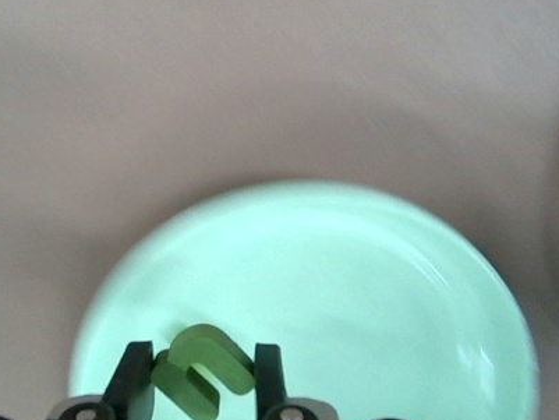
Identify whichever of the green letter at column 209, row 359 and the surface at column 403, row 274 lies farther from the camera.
surface at column 403, row 274

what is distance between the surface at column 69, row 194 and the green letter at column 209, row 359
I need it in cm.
11.8

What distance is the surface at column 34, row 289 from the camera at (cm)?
24.0

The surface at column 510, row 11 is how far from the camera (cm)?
22.6

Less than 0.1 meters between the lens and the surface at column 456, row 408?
no

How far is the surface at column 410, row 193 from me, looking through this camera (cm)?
24.3

